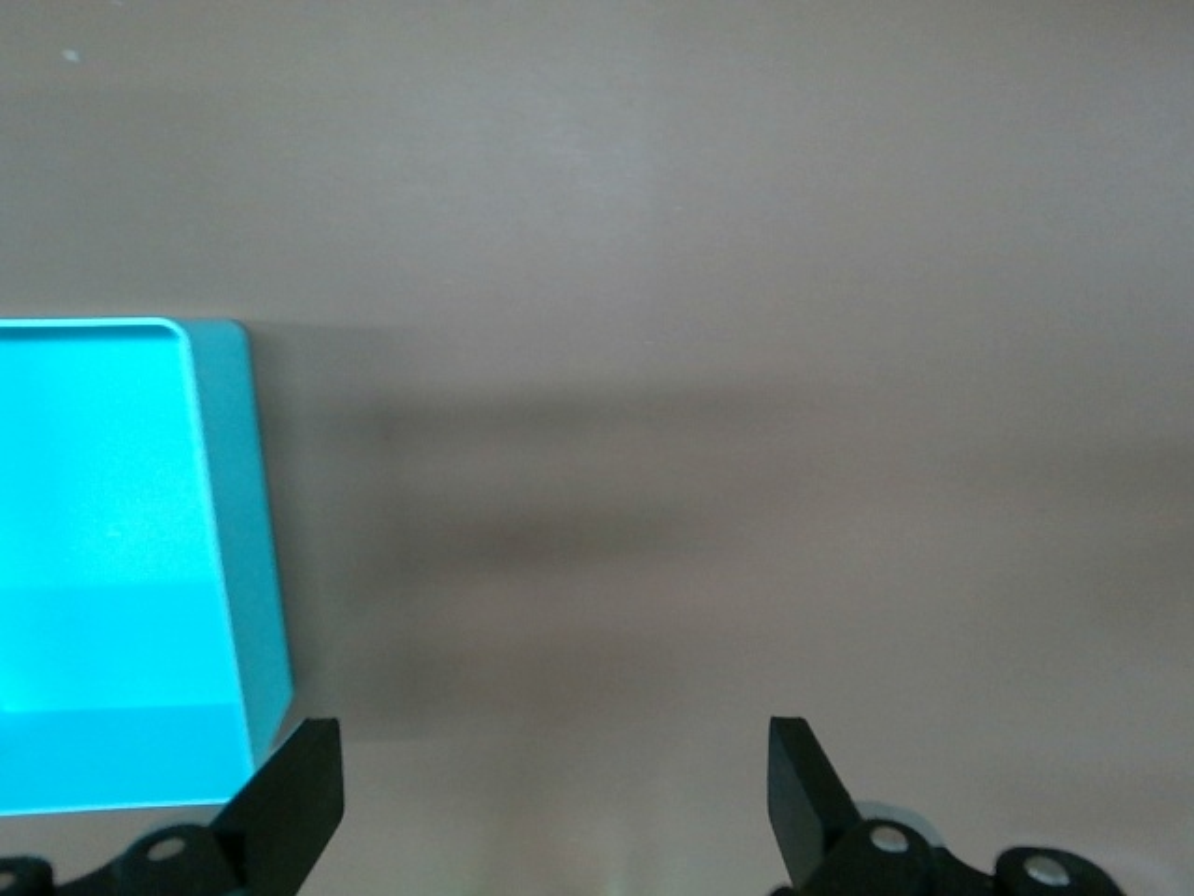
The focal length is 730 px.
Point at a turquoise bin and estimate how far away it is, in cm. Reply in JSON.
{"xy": [146, 689], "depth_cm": 56.3}
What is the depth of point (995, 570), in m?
0.580
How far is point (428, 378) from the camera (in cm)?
50.8
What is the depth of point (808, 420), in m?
0.535
